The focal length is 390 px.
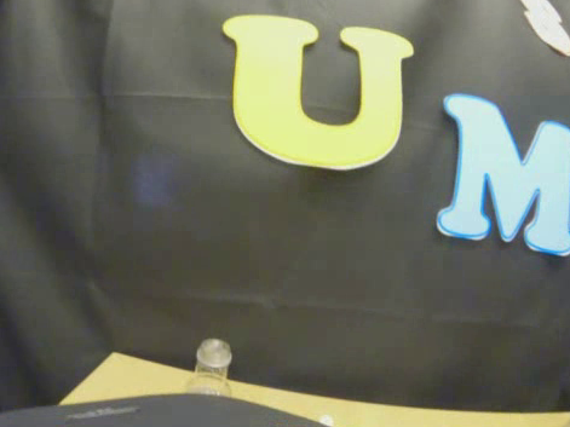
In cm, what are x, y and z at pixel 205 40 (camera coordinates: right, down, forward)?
(-12.6, -38.5, 67.2)

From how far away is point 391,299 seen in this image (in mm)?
742

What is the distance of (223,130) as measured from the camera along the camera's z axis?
684mm

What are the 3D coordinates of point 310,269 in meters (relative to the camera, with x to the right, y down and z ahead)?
(0.050, 0.116, 0.718)

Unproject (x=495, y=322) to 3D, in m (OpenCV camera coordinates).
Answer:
(0.510, 0.249, 0.772)

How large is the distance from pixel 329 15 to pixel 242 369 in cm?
83.6

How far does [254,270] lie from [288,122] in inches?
12.33

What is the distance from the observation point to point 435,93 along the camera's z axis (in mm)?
712

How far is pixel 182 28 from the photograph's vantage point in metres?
0.665

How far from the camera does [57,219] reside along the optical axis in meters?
0.646

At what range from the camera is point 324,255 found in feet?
2.357

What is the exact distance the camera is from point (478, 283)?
0.757 meters

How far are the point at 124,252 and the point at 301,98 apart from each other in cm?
47.1

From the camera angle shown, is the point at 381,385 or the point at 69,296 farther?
the point at 381,385

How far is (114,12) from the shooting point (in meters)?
0.646

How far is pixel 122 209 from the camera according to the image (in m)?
0.671

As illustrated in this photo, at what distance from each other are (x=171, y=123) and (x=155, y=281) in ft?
1.114

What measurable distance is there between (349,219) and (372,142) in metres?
0.169

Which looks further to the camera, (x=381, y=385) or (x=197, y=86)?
(x=381, y=385)

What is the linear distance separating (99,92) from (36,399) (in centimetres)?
78.3
